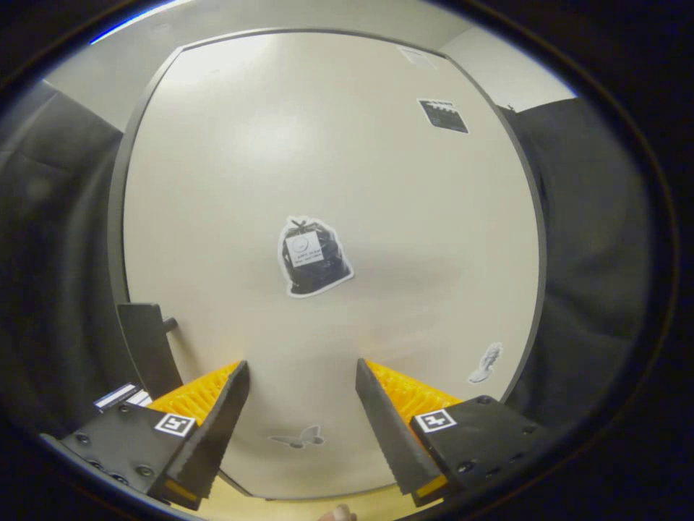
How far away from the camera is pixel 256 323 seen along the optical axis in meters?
0.132

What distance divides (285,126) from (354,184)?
6.8 cm

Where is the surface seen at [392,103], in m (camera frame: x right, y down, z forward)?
(0.044, -0.144, 0.147)

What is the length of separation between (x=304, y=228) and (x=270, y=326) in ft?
0.234

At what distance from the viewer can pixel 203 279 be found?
0.415ft

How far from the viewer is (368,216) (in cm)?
14.2

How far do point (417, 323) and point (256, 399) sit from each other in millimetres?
128

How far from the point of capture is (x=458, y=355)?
0.153 meters

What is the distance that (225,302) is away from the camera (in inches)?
5.07

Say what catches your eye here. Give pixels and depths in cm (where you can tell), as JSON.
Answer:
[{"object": "shoe cabinet door", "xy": [243, 181], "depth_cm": 13.0}, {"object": "faint grey butterfly sticker", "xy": [298, 442], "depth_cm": 13.6}, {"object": "black tied bag", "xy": [314, 257], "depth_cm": 13.7}, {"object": "small black rectangular sticker", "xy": [444, 116]}, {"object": "small grey squiggle sticker", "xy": [486, 363]}]

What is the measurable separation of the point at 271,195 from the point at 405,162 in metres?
0.093

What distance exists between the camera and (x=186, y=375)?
12.3 cm

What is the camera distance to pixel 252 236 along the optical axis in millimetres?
131

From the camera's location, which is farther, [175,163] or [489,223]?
[489,223]

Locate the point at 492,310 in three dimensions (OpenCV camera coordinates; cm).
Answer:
(11.7, 4.2, 15.7)

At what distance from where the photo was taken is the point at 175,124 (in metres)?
0.121
